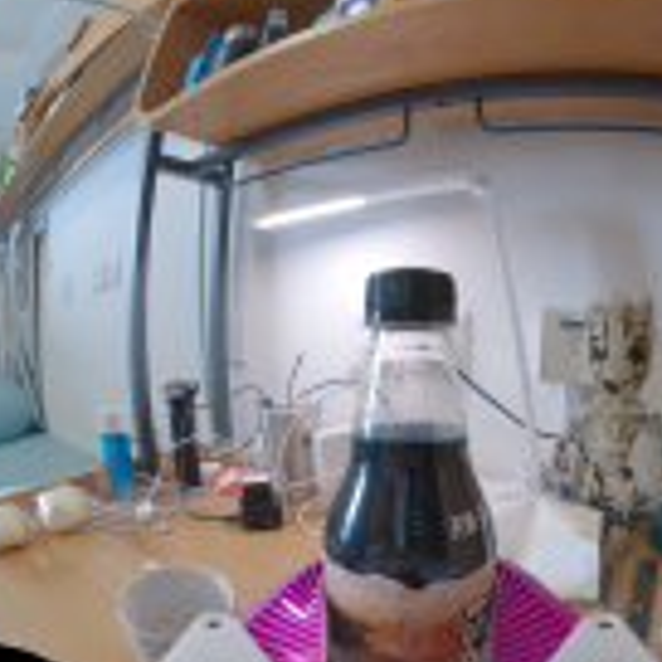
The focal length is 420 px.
Point to a small figurine, then give the depth in millimeters. (Use "none" if it's out of view.) Answer: (606, 391), 319 millimetres
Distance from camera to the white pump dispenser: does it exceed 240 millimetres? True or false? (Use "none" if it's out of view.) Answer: none
Let me know the depth of the wooden shelf seen at (445, 51). (Use "none" if it's out of view.) Answer: Estimated at 369 millimetres.
